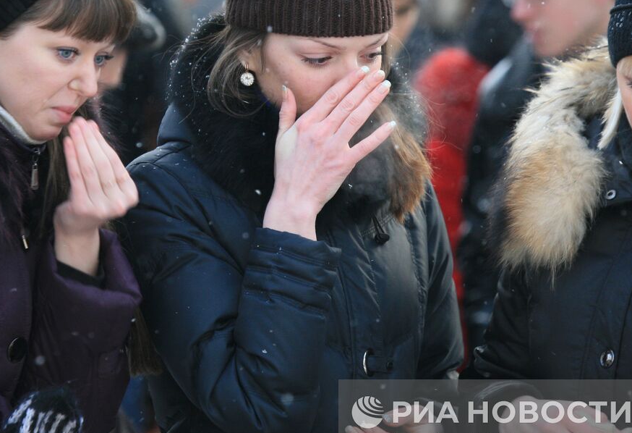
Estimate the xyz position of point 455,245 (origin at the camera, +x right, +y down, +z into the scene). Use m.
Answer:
(0.53, 0.11, 8.50)

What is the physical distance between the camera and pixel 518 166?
5.49 metres

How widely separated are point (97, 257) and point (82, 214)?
0.23 metres

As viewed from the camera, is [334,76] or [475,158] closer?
[334,76]

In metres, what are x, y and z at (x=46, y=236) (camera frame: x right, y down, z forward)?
(-0.58, 0.04, 4.86)

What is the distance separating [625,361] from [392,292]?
1.91 ft

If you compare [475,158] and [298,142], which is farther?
[475,158]

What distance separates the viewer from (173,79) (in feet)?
17.5

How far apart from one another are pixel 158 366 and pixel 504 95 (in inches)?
127

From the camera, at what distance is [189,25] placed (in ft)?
33.4

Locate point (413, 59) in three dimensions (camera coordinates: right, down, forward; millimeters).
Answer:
(465, -753, 10770)

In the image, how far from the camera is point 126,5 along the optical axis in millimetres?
4996

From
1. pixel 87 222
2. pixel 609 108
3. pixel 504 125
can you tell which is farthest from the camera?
pixel 504 125

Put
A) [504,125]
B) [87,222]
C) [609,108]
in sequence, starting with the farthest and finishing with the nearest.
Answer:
[504,125] > [609,108] > [87,222]

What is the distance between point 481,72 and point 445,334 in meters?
3.90

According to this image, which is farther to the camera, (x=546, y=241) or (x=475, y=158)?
(x=475, y=158)

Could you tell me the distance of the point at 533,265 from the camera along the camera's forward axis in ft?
17.2

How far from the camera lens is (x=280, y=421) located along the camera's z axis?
183 inches

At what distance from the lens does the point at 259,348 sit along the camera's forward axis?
4.61 m

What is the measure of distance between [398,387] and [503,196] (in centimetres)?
61

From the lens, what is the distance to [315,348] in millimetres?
4675

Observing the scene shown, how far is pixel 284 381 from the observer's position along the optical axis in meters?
4.61

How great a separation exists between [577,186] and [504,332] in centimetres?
46
